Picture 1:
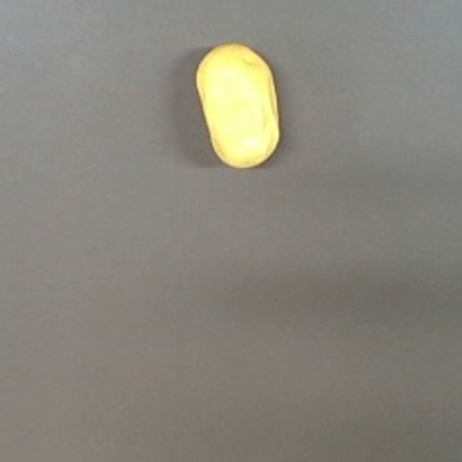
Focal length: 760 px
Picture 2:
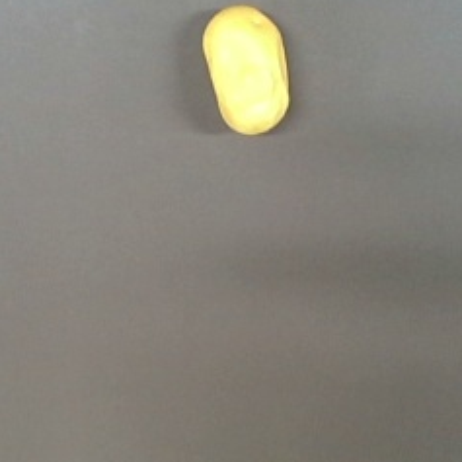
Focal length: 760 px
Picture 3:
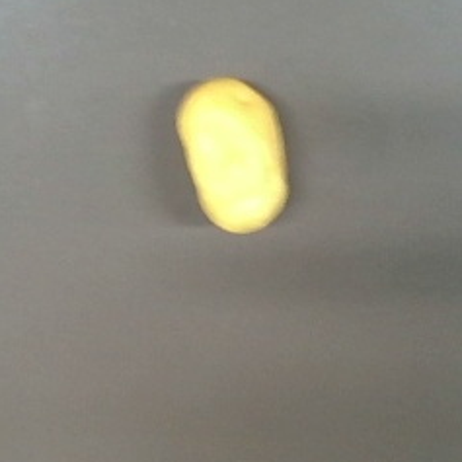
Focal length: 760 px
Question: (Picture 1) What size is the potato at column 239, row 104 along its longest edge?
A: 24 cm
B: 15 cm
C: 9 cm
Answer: C

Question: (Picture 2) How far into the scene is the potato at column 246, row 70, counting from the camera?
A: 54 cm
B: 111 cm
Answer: A

